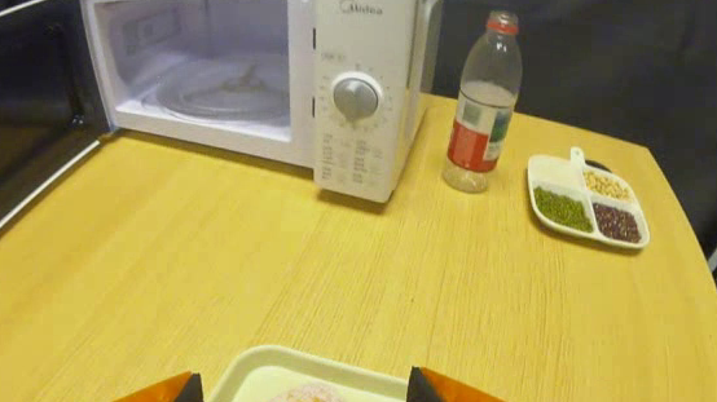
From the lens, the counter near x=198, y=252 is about 35.4 cm away.
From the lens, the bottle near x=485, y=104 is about 39.2 cm away.
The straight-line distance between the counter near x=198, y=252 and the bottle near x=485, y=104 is 32.0 cm.
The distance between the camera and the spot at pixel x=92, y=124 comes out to 45.9 cm.
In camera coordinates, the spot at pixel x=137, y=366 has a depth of 25.1 cm.
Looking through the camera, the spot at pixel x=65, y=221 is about 36.3 cm away.
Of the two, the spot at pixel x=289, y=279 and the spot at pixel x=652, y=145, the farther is the spot at pixel x=652, y=145.
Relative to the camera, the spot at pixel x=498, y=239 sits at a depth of 39.9 cm.
